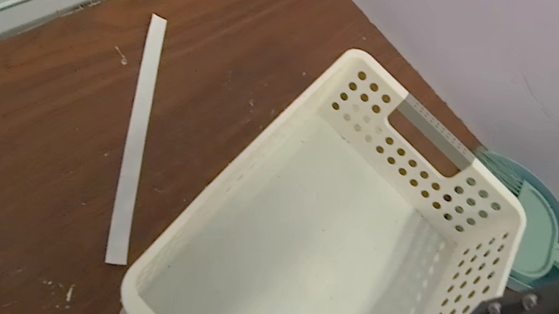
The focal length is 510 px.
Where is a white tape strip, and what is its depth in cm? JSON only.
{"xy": [119, 233], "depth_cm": 37.5}
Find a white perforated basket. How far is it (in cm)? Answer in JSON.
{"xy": [335, 252], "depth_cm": 44.1}
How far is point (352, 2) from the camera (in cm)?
62.4
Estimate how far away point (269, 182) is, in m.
0.447
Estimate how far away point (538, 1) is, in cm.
53.2
